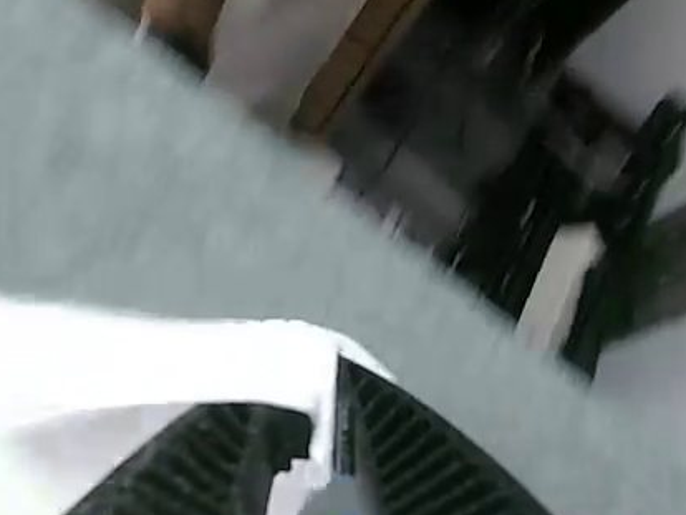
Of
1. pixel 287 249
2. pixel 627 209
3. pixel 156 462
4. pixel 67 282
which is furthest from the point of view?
pixel 627 209

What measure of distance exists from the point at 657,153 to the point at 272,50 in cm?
84.3

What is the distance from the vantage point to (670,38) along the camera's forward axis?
126.9 cm

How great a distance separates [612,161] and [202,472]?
4.699 ft

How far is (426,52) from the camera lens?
1405mm

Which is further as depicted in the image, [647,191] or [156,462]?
[647,191]

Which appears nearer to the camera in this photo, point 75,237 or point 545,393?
point 75,237

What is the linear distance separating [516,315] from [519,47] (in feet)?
1.82

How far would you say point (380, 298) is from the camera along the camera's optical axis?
35.6 cm

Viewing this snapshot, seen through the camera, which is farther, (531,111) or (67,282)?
(531,111)

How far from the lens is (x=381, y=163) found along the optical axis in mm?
1268

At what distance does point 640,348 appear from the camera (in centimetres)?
109.3

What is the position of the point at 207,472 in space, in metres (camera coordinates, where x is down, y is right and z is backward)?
(0.028, -0.018, -0.100)

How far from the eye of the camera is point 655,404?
38.82 inches

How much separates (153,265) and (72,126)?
7.3 cm

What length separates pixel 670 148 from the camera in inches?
51.30

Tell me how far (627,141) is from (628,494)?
115.4 centimetres

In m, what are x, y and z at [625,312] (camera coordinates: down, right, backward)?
(0.087, 0.449, -1.182)

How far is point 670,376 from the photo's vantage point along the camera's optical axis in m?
1.00

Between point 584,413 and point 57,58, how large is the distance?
30.1cm

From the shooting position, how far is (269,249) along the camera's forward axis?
344 millimetres

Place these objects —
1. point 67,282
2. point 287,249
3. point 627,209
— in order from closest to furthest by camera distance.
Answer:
point 67,282 < point 287,249 < point 627,209

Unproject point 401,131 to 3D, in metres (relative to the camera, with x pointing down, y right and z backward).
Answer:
(-0.220, 0.103, -1.310)
